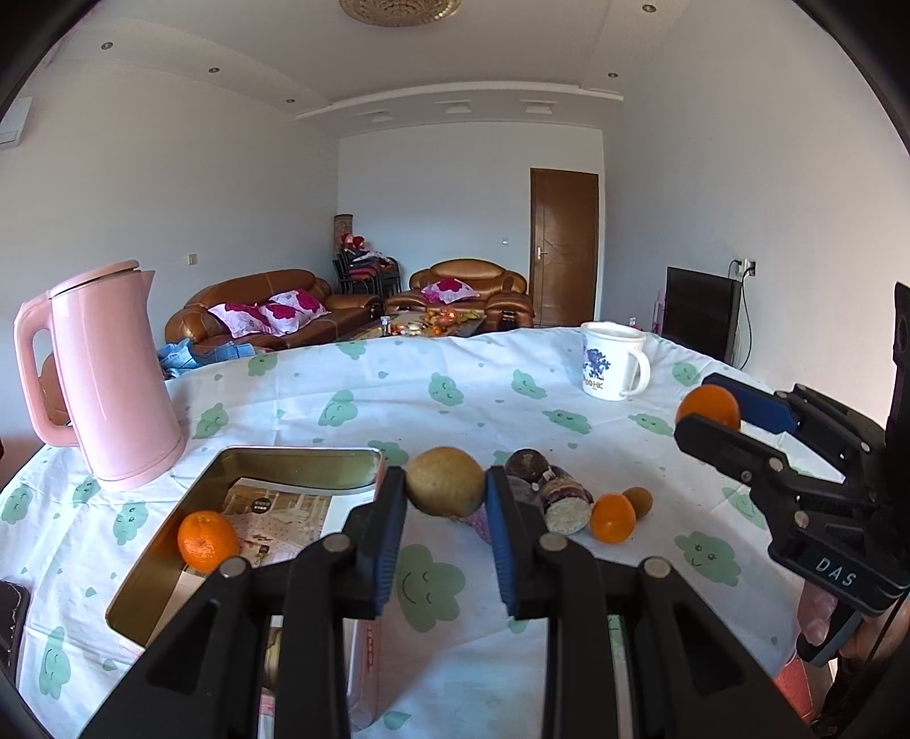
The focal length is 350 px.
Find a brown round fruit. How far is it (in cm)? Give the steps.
Location: (445, 482)
Edge pixels: (406, 482), (484, 482)
Size in the image = 484 - 406 = 78 px
Real size ≈ 2.5 cm
Distance from the camera = focal length × real size / size in the image = 350 × 2.5 / 78 = 11.2 cm
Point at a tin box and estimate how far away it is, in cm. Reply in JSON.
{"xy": [170, 560], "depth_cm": 16.0}
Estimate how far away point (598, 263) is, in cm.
393.4
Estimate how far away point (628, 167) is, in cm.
266.1
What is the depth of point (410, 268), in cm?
435.9
